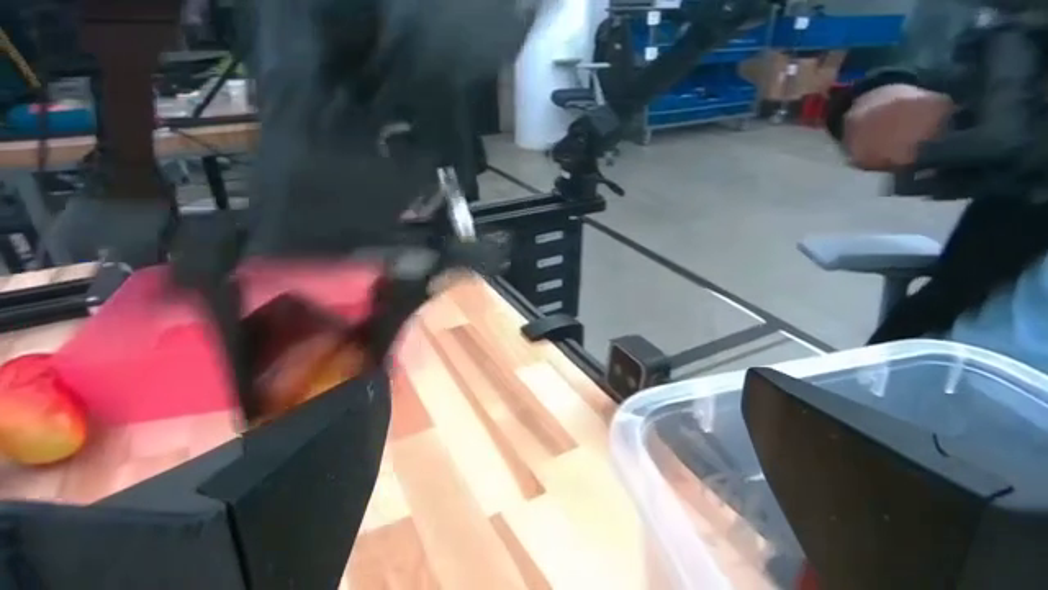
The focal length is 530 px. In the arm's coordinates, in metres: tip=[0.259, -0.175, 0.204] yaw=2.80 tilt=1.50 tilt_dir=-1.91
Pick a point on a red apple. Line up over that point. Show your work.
Red apple: pixel (41, 410)
Going straight down, the gripper lands: below the picture
Offset right in the picture ≈ -0.360 m
Offset up in the picture ≈ 0.217 m
Picture right, in the arm's axes = (cos(yaw), sin(yaw)) = (cos(2.80), sin(2.80)) = (-0.942, 0.335)
Picture up, in the arm's axes = (-sin(yaw), cos(yaw)) = (-0.335, -0.942)
Move = offset right × picture right + offset up × picture up = -0.360 × (-0.942, 0.335) + 0.217 × (-0.335, -0.942) = (0.266, -0.325) m
Goal = tip + move = (0.259, -0.175) + (0.266, -0.325) = (0.525, -0.500) m
Distance to move = √(0.266² + (-0.325)²) = 0.420 m
Lined up before moving (within 0.02 m)? 0.420 ≥ 0.02, so no
